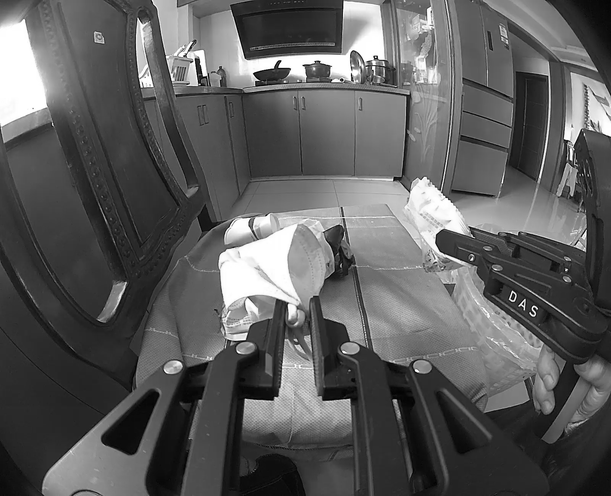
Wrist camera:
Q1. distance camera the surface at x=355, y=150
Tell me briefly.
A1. 1732 millimeters from the camera.

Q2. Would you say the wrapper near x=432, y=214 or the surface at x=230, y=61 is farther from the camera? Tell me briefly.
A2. The more distant is the surface at x=230, y=61.

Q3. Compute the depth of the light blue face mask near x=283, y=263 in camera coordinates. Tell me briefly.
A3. About 121 millimeters from the camera.

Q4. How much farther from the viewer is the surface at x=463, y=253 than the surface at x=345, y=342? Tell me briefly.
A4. The gap is 49 millimeters.

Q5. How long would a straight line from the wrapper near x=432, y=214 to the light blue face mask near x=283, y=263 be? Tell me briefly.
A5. About 118 millimeters.

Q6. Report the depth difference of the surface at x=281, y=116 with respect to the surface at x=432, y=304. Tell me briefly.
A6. 1325 millimeters, approximately.

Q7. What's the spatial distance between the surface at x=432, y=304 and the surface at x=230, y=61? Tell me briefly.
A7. Just about 2482 millimeters.

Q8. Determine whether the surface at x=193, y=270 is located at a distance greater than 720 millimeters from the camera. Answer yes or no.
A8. no

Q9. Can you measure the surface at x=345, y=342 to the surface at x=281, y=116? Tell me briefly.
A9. Straight line: 1828 millimeters.

